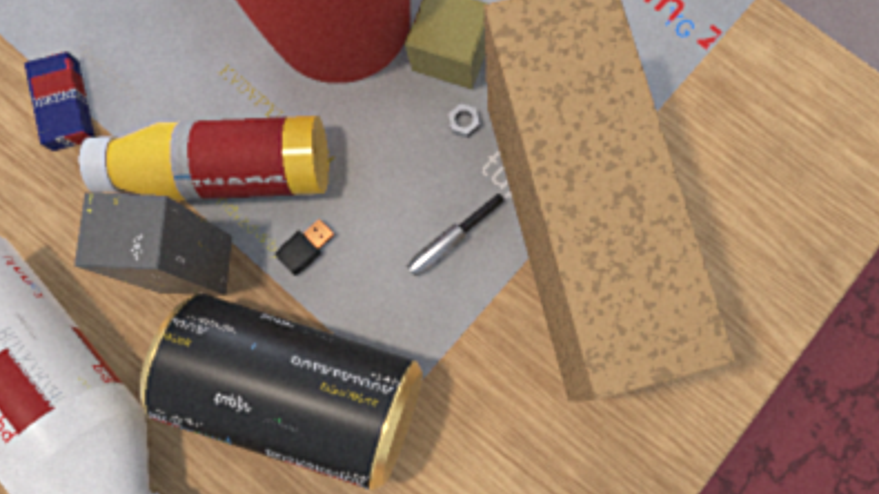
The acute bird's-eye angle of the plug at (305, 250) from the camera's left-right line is 43 degrees.
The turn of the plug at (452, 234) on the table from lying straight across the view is 39 degrees.
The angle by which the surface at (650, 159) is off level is 0 degrees.
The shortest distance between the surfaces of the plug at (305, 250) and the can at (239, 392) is 3 cm.
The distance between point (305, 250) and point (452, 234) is 8 cm.
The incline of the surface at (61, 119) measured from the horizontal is 0 degrees.
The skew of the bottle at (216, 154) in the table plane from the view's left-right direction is 2 degrees.
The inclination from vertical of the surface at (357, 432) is 78 degrees.
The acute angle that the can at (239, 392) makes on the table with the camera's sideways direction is 18 degrees.
